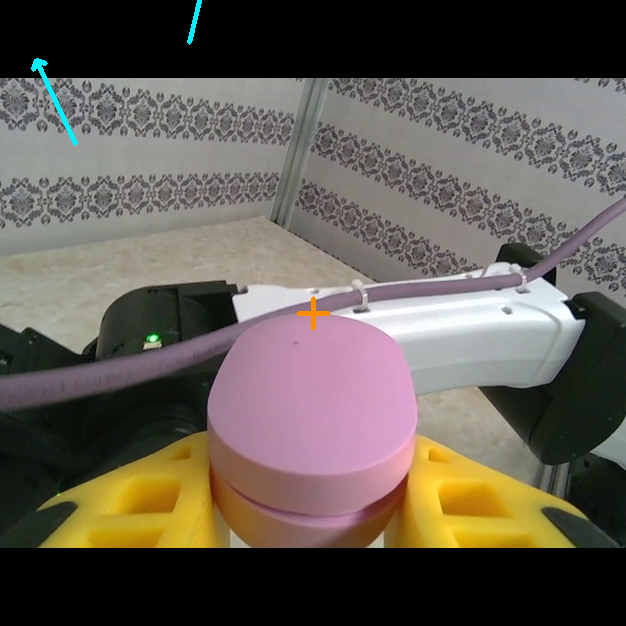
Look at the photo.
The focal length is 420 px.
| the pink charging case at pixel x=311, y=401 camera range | 7.4 centimetres |
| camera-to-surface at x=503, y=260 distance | 26.9 centimetres |
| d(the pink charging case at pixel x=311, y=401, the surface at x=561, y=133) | 79.5 centimetres |
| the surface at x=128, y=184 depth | 68.1 centimetres |
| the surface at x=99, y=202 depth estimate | 65.8 centimetres |
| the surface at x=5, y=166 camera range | 52.9 centimetres |
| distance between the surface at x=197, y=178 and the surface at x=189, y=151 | 5.9 centimetres |
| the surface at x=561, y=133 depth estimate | 68.1 centimetres |
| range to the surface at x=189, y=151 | 74.7 centimetres |
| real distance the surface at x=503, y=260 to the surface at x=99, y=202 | 62.5 centimetres |
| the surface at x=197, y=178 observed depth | 79.4 centimetres |
